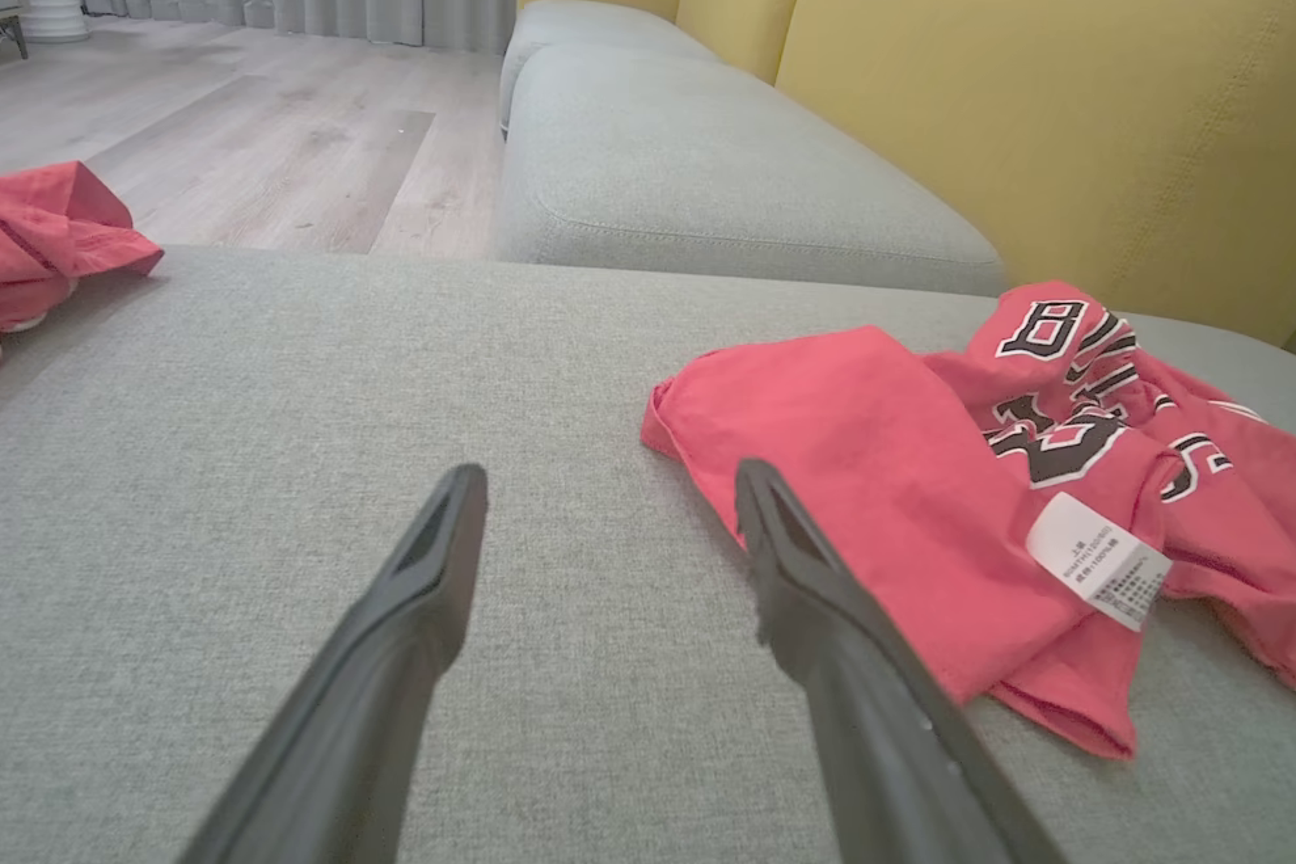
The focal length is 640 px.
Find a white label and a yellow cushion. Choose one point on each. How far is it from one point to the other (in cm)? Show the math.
White label: pixel (1111, 569), depth ≈ 20.0 cm
Yellow cushion: pixel (1152, 91), depth ≈ 61.0 cm
Gap in the image plane ≈ 53.6 cm
Depth gap = 61.0 - 20.0 = 41.0 cm
Straight-line distance = √(gap in the image plane² + depth gap²) = √(53.6² + 41.0²) = 67.5 cm
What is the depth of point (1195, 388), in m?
0.324
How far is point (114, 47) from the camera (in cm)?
252.1
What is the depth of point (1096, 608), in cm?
21.2
